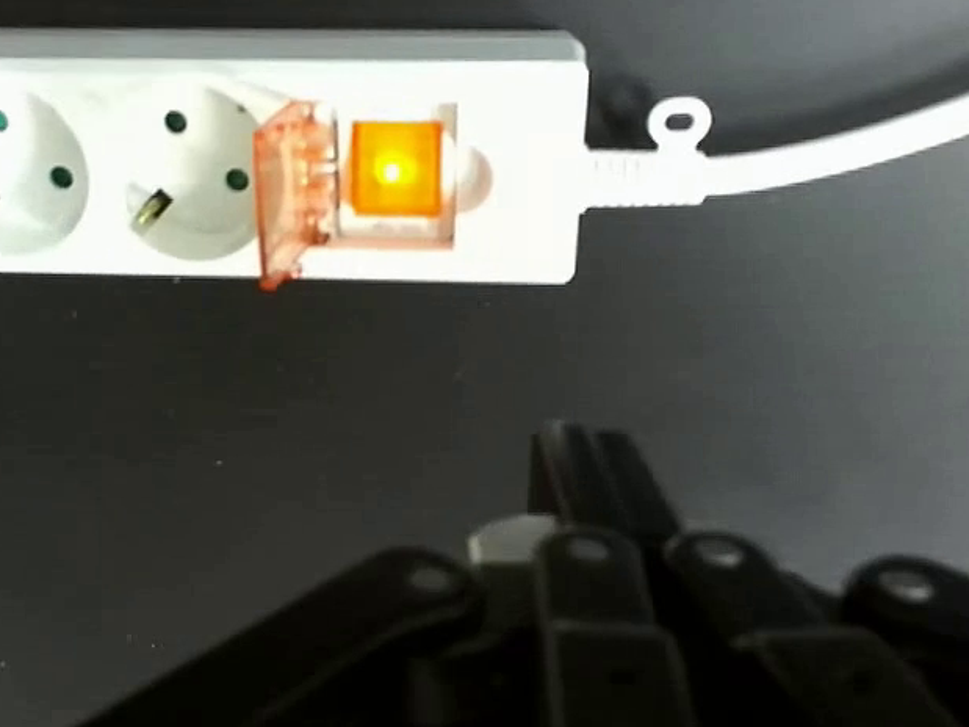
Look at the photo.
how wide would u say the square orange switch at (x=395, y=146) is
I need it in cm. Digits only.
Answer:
2
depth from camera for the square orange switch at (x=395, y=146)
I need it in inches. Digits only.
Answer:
10
